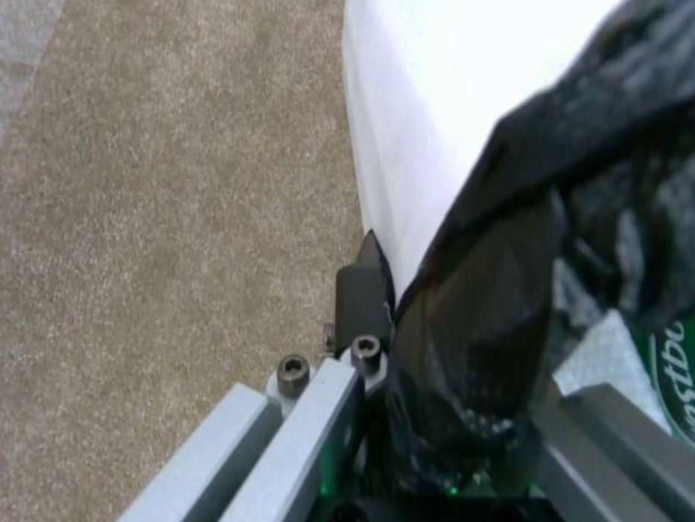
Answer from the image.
- camera-to-spot at pixel <80, 245> distance: 27.8 centimetres.
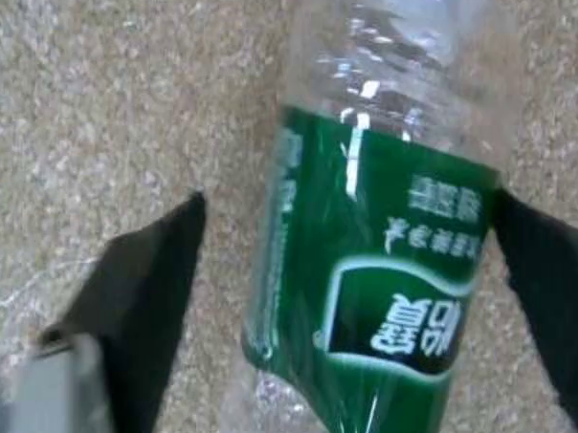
- camera-to-spot at pixel <79, 354> distance: 7.6 centimetres.
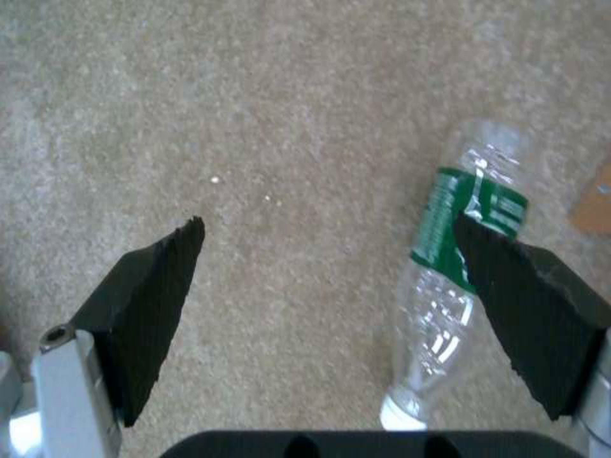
- camera-to-floor near <286, 126> distance: 25.9 centimetres.
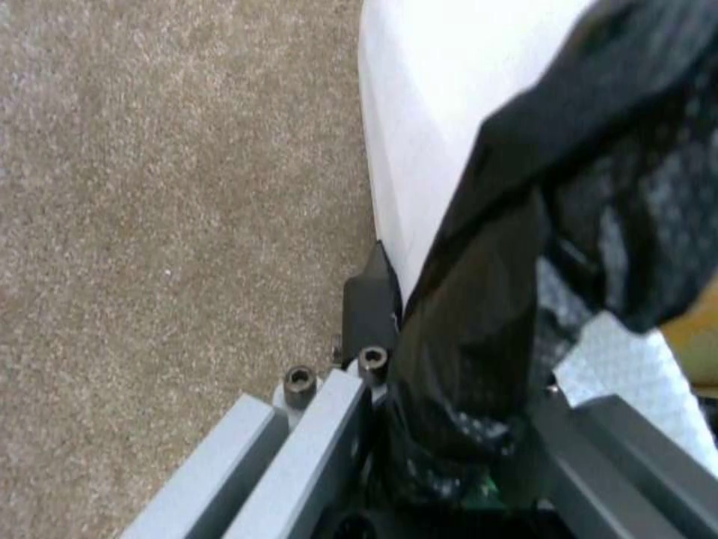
- camera-to-spot at pixel <351, 179> distance: 29.6 centimetres.
